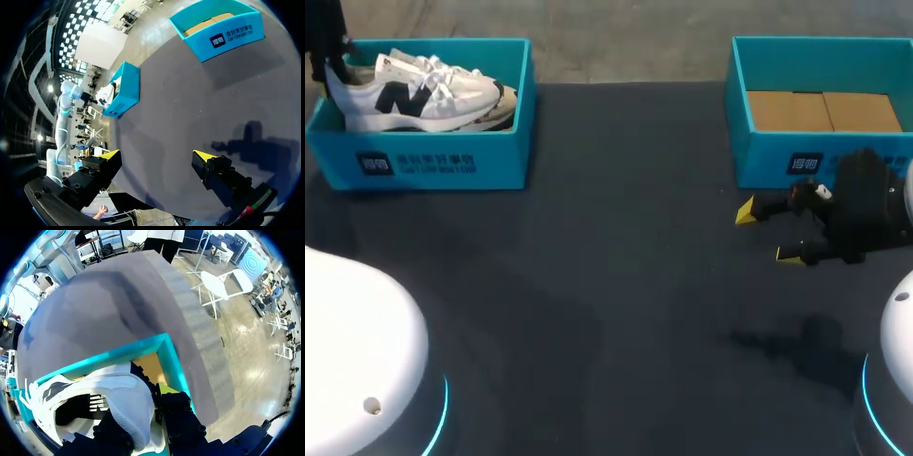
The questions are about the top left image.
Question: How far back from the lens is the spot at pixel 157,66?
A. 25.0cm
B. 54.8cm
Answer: B

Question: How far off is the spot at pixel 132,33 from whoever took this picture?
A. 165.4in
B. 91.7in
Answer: A

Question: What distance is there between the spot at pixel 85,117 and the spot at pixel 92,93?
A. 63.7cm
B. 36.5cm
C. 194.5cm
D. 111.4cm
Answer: C

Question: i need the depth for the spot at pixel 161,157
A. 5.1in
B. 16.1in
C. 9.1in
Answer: B

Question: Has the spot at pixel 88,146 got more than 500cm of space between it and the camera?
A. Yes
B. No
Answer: B

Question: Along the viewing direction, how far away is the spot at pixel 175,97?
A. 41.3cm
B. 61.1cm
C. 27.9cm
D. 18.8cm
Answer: A

